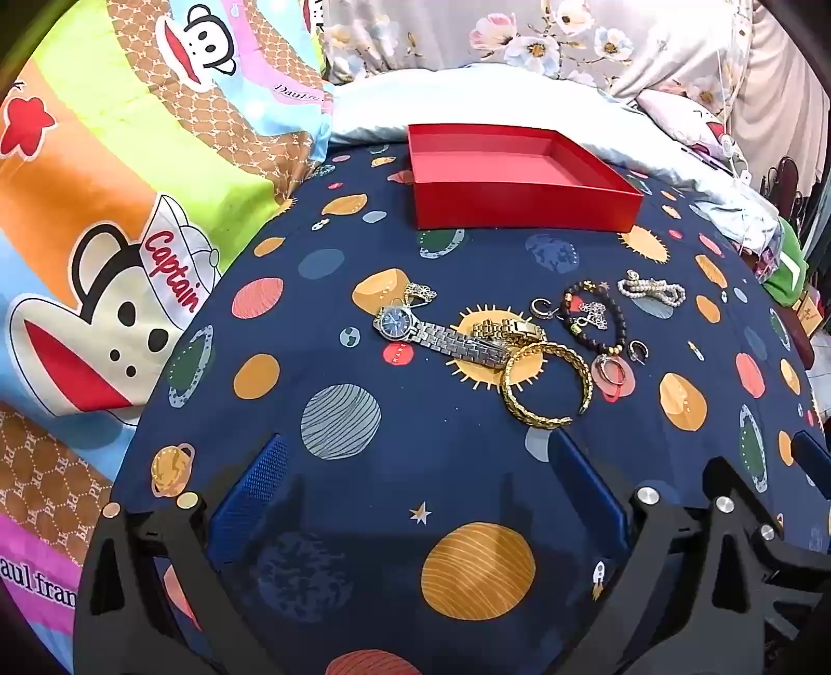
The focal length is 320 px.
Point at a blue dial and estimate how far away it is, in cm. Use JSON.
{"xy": [396, 322], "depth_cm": 20.9}
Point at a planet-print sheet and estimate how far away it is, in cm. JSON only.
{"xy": [422, 537], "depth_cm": 13.2}
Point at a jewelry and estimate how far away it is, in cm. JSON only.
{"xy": [529, 418], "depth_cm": 16.4}
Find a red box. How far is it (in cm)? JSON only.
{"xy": [584, 190], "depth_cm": 25.1}
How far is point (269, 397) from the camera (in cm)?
18.2
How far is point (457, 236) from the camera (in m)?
0.28
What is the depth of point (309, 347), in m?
0.21
